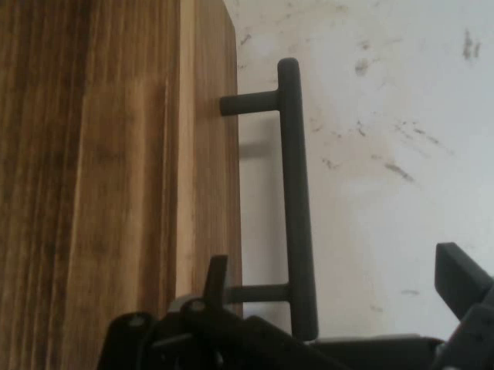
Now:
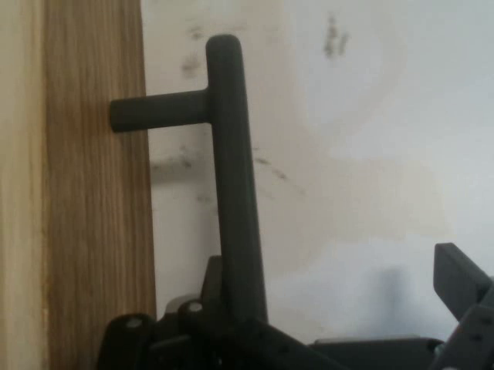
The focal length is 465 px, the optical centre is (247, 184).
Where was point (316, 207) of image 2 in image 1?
[462, 163]
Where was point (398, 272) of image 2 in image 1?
out of view
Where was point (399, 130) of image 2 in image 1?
out of view
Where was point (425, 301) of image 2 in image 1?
out of view
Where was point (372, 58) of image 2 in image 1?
out of view
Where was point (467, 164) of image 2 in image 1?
out of view
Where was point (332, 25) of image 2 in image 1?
[471, 36]
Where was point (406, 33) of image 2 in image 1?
out of view
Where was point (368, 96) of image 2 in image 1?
out of view
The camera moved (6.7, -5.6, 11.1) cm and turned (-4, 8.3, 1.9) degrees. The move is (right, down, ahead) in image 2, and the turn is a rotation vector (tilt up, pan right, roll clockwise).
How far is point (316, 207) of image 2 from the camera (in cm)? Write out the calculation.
In image 1: (462, 163)
Lens distortion: small
Corrected for the turn = (462, 163) rotated by (4, -8.3, -1.9) degrees = (385, 127)
Shift in y = 127 - 207 = -80 px
Pixels from centre = 127 - 184 = -57 px
Depth = (focal length * move down - pixels from centre * move ahead) / shift = (465 * (-5.6) - (-57) * 11.1) / (-80) = (-2604 - (-632.7)) / (-80) = -1971.3 / (-80) = 24.6 cm
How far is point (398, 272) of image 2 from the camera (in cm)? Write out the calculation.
In image 1: out of view, so can't triangulate
Depth ~ 23.4 cm
